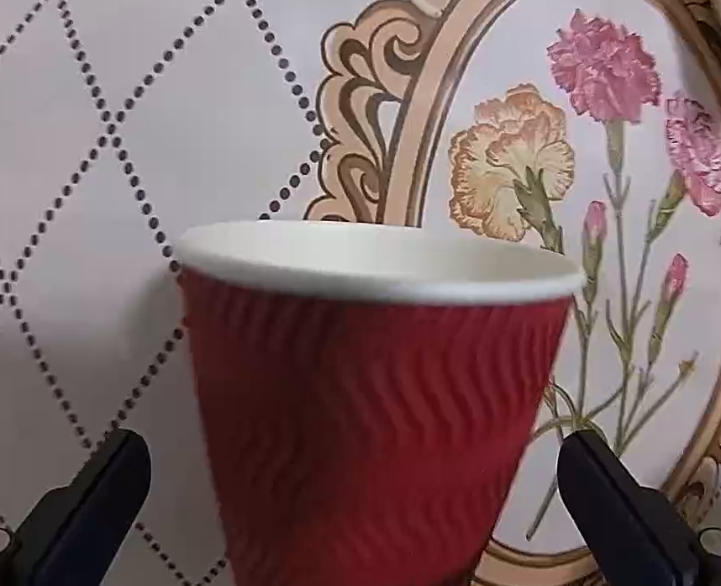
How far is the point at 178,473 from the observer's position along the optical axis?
0.504ft

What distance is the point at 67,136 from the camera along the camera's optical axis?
0.455 ft

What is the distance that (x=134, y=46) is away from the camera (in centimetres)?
13.9

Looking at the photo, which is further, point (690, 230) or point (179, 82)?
point (690, 230)

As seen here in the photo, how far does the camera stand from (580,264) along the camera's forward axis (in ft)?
0.543

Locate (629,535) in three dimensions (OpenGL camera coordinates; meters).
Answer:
(0.049, -0.044, -0.077)

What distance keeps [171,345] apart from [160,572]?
0.085 metres

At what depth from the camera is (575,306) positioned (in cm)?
16.7

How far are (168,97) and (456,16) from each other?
97 mm

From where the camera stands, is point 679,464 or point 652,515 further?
point 679,464

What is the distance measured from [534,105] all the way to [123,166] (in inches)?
5.25

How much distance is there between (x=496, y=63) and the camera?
0.155 m

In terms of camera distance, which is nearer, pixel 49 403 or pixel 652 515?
pixel 652 515

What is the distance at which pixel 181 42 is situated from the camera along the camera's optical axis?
0.141 m

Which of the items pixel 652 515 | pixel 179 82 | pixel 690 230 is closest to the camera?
pixel 652 515

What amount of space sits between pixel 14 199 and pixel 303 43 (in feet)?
0.348

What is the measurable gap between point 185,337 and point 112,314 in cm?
2.5

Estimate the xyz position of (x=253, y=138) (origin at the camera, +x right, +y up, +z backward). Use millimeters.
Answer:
(-32, 46, -147)

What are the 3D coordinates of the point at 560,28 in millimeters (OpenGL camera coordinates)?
(72, 94, -156)

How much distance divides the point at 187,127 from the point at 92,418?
97 mm

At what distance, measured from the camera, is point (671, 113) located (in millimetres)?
165

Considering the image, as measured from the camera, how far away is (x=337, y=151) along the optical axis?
151mm

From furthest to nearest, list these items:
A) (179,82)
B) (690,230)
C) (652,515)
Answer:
(690,230) > (179,82) > (652,515)
